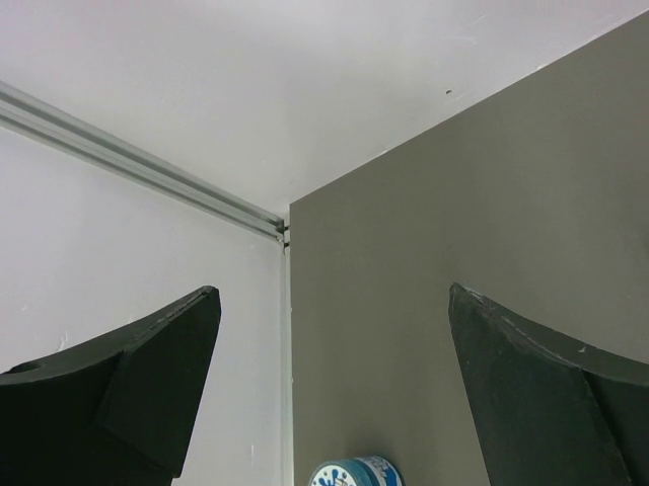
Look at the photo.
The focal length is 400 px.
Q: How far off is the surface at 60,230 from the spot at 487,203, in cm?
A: 45.7
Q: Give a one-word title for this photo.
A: Gripper
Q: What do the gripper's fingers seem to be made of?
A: Dark plastic or rubber
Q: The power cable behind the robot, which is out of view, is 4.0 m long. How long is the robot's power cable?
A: The power cable is 4.0 m long.
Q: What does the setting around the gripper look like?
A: It is a plain area with a flat grey surface next to white panels and a metal rail.
